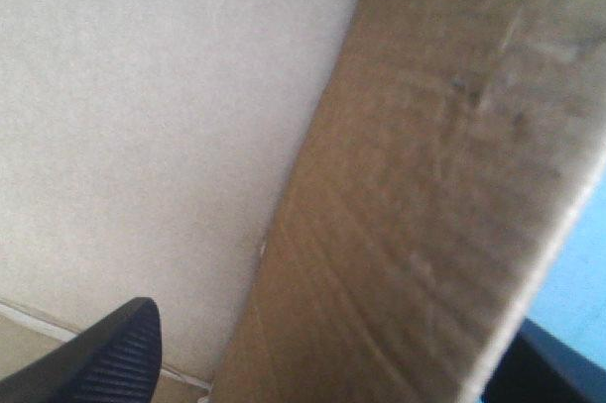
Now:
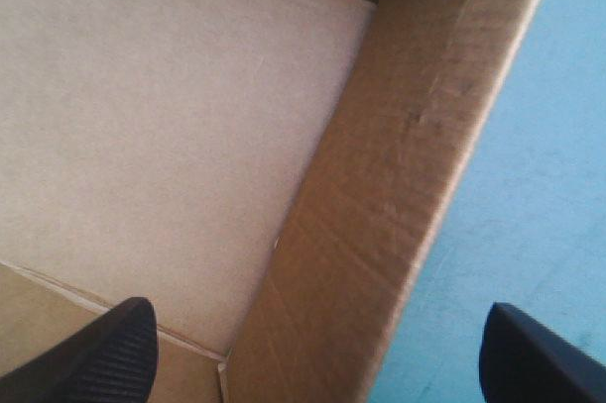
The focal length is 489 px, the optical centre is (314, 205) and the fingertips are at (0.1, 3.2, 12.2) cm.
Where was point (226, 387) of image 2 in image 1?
out of view
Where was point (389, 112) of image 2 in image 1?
[418, 79]
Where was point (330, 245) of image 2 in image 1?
[327, 287]
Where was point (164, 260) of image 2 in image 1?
[121, 269]
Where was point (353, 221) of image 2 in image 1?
[360, 262]
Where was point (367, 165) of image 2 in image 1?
[381, 171]
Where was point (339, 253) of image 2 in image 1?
[339, 308]
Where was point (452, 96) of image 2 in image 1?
[554, 60]
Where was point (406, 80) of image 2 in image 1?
[450, 22]
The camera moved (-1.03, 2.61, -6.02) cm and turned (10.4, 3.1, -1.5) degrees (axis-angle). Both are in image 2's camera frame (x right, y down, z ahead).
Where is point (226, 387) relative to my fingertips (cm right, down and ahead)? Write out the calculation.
Match in image 1: out of view, so can't triangulate
Depth: about 20.2 cm
Right of the camera = (x - centre x) * depth / focal length = (226 - 314) * 20.2 / 489 = -3.6 cm
Down from the camera = (y - centre y) * depth / focal length = (387 - 205) * 20.2 / 489 = 7.5 cm
From the fingertips = (right, down, depth) - fingertips = (-3.6, 7.5, 20.2) - (0.1, 3.2, 12.2) = (-3.7, 4.3, 8.0) cm
Between the fingers? no
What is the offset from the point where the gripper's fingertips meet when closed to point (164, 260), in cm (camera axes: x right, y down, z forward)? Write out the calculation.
Match in image 1: (121, 269)
Lens distortion: small
With the camera's turn undone = (121, 269) rotated by (-10.4, -3.1, 1.5) degrees = (78, 359)
Disparity in y = 359 - 260 = 99 px
Pixels from centre = 359 - 205 = 154 px
Depth = (focal length * move down - pixels from centre * move ahead) / disparity = (489 * 2.61 - 154 * (-6.02)) / 99 = (1276.29 - (-927.08)) / 99 = 2203.37 / 99 = 22.3 cm
Right of the camera = (x - centre x) * depth / focal length = (164 - 314) * 22.3 / 489 = -6.8 cm
Down from the camera = (y - centre y) * depth / focal length = (260 - 205) * 22.3 / 489 = 2.5 cm
From the fingertips = (right, down, depth) - fingertips = (-6.8, 2.5, 22.3) - (0.1, 3.2, 12.2) = (-6.9, -0.7, 10.1) cm
Between the fingers? no
